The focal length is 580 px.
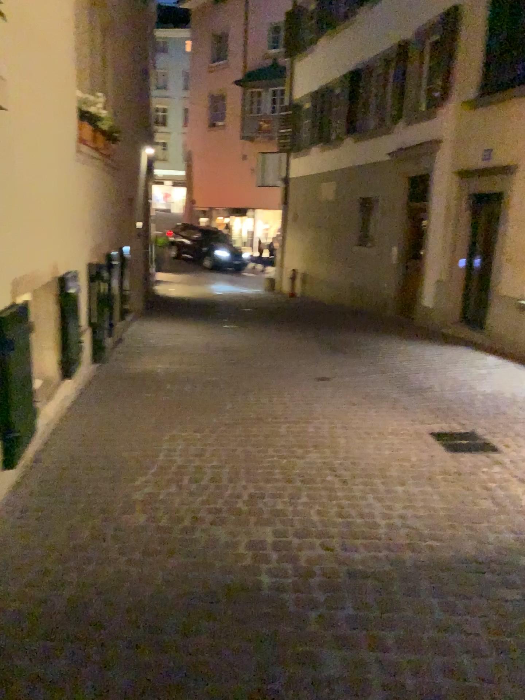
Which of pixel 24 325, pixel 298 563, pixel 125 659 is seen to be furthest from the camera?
pixel 24 325

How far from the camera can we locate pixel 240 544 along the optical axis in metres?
2.72

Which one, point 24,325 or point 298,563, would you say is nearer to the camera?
point 298,563

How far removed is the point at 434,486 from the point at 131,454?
76.0 inches

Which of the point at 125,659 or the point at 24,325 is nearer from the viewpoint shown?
the point at 125,659

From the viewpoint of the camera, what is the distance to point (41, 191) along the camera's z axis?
3771 mm

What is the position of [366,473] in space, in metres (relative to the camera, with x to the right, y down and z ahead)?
(0.67, 0.83, 3.68)

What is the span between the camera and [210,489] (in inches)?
130

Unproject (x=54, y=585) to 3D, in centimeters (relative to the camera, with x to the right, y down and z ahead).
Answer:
(-82, 96, 230)

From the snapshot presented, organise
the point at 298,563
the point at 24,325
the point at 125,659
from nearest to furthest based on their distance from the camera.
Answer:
the point at 125,659 < the point at 298,563 < the point at 24,325

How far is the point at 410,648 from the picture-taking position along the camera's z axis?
2.05 m

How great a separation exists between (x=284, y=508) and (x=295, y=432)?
1.30 m

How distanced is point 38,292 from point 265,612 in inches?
103

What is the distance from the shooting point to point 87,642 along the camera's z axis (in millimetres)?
1992

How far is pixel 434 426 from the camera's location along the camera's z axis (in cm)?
473

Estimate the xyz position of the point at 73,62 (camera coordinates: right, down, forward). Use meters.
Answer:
(-1.55, -2.31, 4.78)

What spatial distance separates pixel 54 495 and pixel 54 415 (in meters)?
1.41

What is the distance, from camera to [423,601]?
233cm

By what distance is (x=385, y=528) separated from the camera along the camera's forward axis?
296 cm

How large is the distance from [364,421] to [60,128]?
10.7 feet

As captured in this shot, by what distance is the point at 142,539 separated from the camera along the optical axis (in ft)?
8.85

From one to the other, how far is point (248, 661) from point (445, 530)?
56.1 inches
